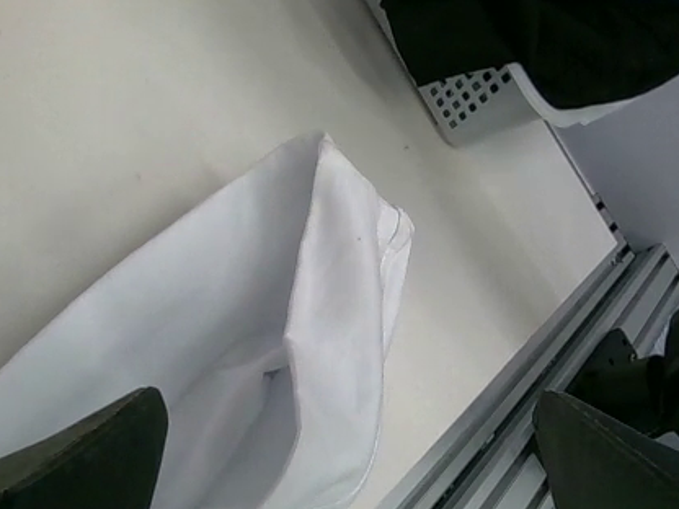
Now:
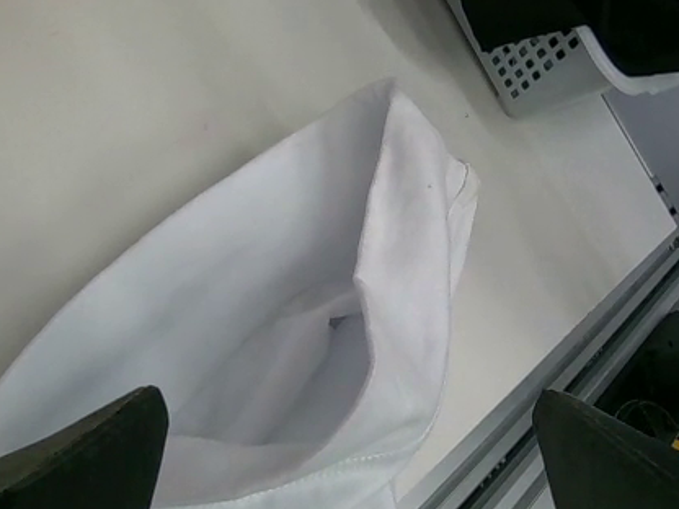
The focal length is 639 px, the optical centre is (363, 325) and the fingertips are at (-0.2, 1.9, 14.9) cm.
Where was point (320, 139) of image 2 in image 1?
[252, 191]
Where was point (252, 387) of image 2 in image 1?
[190, 443]
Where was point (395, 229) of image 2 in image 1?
[326, 284]
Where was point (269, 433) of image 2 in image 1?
[204, 496]
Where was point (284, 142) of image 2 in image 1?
[215, 197]
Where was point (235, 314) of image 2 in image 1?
[172, 367]
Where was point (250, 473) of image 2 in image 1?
out of view
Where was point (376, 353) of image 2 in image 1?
[303, 417]
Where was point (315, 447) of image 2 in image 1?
out of view
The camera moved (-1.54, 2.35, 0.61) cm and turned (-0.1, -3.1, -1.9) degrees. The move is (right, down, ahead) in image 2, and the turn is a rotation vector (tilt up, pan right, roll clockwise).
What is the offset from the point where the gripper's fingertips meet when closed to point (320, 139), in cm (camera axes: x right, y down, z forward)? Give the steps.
Same point in image 1: (252, 191)
Lens distortion: small
Corrected for the turn = (252, 191) rotated by (0.1, 3.1, 1.9) degrees = (292, 188)
Shift in y = 188 - 139 = 49 px
Pixels from centre = 188 - 325 = -137 px
Depth = (focal length · move down - pixels from centre · move ahead) / shift = (639 · 2.35 - (-137) · 0.61) / 49 = (1501.65 - (-83.57)) / 49 = 1585.22 / 49 = 32.4 cm
Right of the camera = (x - centre x) · depth / focal length = (320 - 363) · 32.4 / 639 = -2.2 cm
Down from the camera = (y - centre y) · depth / focal length = (139 - 325) · 32.4 / 639 = -9.4 cm
From the fingertips = (right, down, depth) - fingertips = (-2.2, -9.4, 32.4) - (-0.2, 1.9, 14.9) = (-2.0, -11.3, 17.5) cm
Would the fingertips close on that exact spot? no
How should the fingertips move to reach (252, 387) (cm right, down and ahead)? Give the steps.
Same point in image 1: (190, 443)
Lens distortion: small
Corrected for the turn = (190, 443) rotated by (0.1, 3.1, 1.9) degrees = (223, 435)
Shift in y = 435 - 387 = 48 px
Pixels from centre = 435 - 325 = 110 px
Depth = (focal length · move down - pixels from centre · move ahead) / shift = (639 · 2.35 - 110 · 0.61) / 48 = (1501.65 - 67.1) / 48 = 1434.55 / 48 = 29.9 cm
Right of the camera = (x - centre x) · depth / focal length = (252 - 363) · 29.9 / 639 = -5.2 cm
Down from the camera = (y - centre y) · depth / focal length = (387 - 325) · 29.9 / 639 = 2.9 cm
From the fingertips = (right, down, depth) - fingertips = (-5.2, 2.9, 29.9) - (-0.2, 1.9, 14.9) = (-5.0, 1.0, 15.0) cm
Would the fingertips close on that exact spot? no
